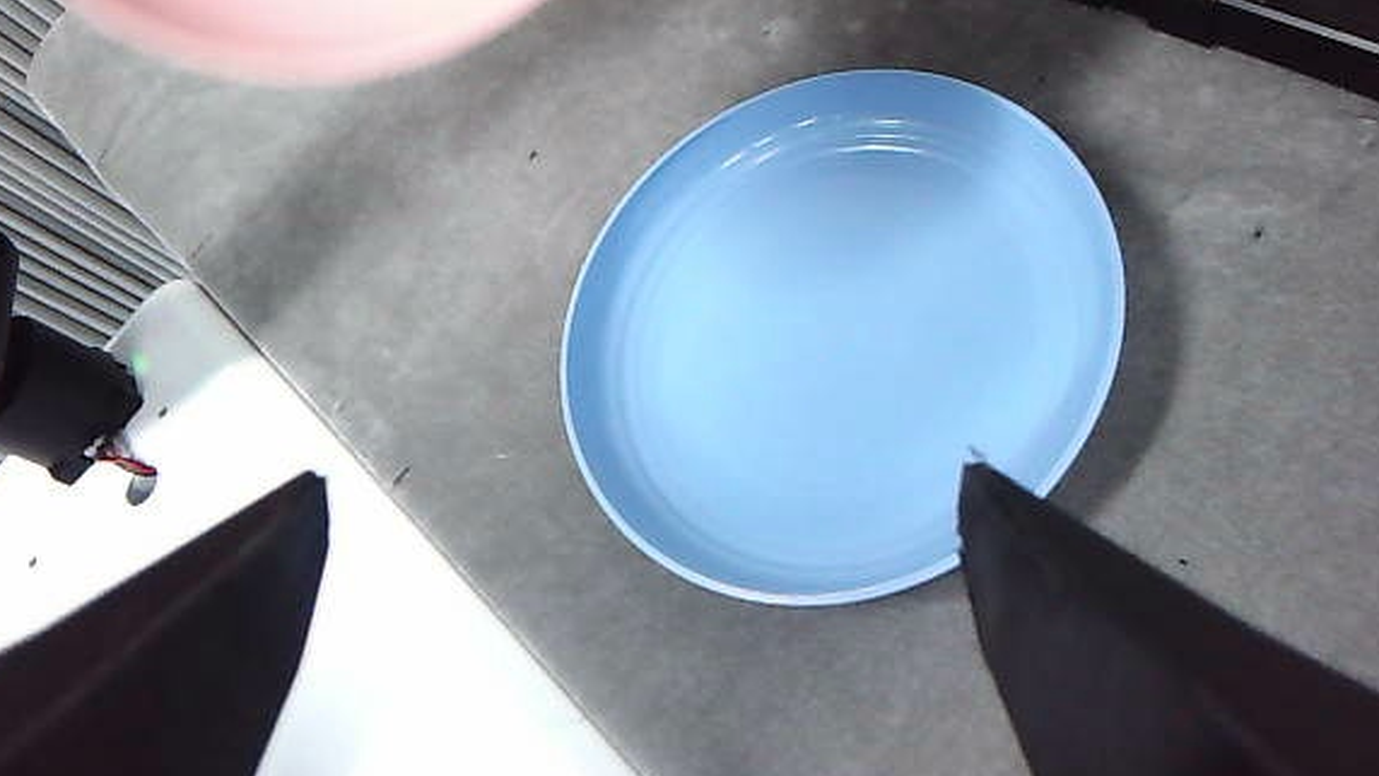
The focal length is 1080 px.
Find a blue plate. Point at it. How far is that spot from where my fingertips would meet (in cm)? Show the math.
Where the fingertips would meet: at (652, 503), depth ≈ 12.3 cm
Blue plate: at (852, 295), depth ≈ 39.0 cm
Forward = object depth − fingertip depth = 39.0 − 12.3 = 26.7 cm
Right of the fingertips ≈ 7.4 cm
Down from the fingertips ≈ -1.1 cm
Straight-line distance = √(forward² + right² + down²) = √(26.7² + 7.4² + (-1.1)²) = 27.7 cm
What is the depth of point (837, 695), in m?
0.334
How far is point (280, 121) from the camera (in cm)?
61.4
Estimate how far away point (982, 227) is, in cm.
37.9
